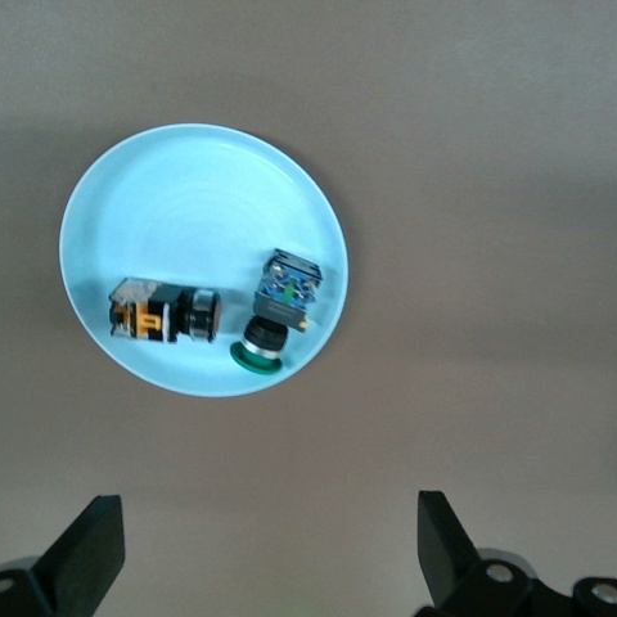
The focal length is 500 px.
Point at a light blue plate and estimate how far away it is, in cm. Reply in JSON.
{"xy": [187, 207], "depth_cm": 32.2}
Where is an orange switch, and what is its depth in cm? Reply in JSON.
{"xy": [162, 314], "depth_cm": 31.4}
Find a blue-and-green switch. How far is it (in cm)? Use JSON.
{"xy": [279, 309], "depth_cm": 31.9}
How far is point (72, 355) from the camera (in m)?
0.37
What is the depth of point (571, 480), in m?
0.42
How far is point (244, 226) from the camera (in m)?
0.33
